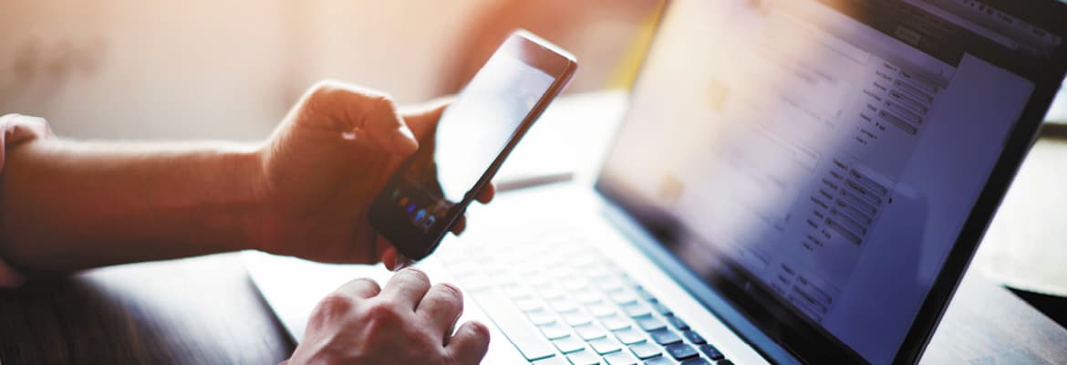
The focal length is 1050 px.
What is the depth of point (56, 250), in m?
0.520
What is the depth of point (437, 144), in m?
0.584
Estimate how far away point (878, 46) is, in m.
0.489
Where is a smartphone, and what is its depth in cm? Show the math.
Pixel: (470, 143)
Opposite edges: (390, 241), (551, 45)
Apparent size = √((551 - 390)² + (241 - 45)²) = 254 px
Actual size ≈ 13.5 cm
Distance = focal length × actual size / apparent size = 1050 × 13.5 / 254 = 55.8 cm
